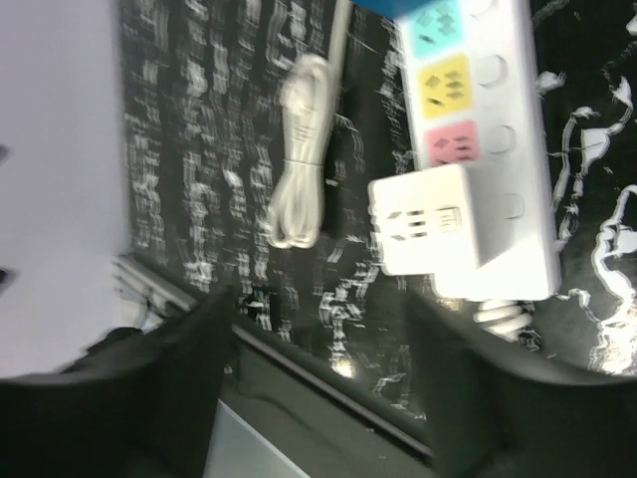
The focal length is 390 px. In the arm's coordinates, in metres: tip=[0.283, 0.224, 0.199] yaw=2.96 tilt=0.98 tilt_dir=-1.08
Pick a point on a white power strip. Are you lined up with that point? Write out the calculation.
White power strip: pixel (518, 149)
Going straight down, the gripper lands at: (436, 255)
Gap right in the image ≈ 0.023 m
Gap up in the image ≈ 0.060 m
Image right, in the arm's axes = (cos(yaw), sin(yaw)) = (cos(2.96), sin(2.96)) = (-0.984, 0.181)
Image up, in the arm's axes = (-sin(yaw), cos(yaw)) = (-0.181, -0.984)
Move = gap right · image right + gap up · image up = 0.023 · (-0.984, 0.181) + 0.060 · (-0.181, -0.984) = (-0.033, -0.055) m
Goal = tip + move = (0.283, 0.224) + (-0.033, -0.055) = (0.250, 0.169) m
Distance to move = √((-0.033)² + (-0.055)²) = 0.064 m
Lined up (within 0.02 m)? 0.064 ≥ 0.02, so no
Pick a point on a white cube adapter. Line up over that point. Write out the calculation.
White cube adapter: pixel (428, 224)
Going straight down, the gripper lands at: (436, 255)
Gap right in the image ≈ -0.005 m
Gap up in the image ≈ 0.017 m
Image right, in the arm's axes = (cos(yaw), sin(yaw)) = (cos(2.96), sin(2.96)) = (-0.984, 0.181)
Image up, in the arm's axes = (-sin(yaw), cos(yaw)) = (-0.181, -0.984)
Move = gap right · image right + gap up · image up = -0.005 · (-0.984, 0.181) + 0.017 · (-0.181, -0.984) = (0.002, -0.018) m
Goal = tip + move = (0.283, 0.224) + (0.002, -0.018) = (0.285, 0.206) m
Distance to move = √(0.002² + (-0.018)²) = 0.018 m
Already lined up (within 0.02 m)? 0.018 < 0.02, so yes
